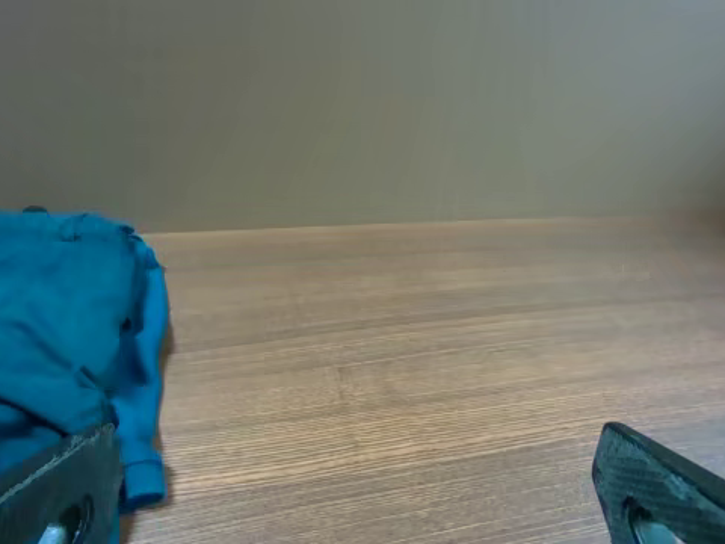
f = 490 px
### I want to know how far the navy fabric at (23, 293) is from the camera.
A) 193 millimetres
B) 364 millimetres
B)

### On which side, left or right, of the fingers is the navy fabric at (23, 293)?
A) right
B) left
B)

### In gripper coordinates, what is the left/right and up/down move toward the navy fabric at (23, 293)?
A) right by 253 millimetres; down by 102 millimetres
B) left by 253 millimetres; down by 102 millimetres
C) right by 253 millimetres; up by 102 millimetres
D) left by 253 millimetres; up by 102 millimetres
B)

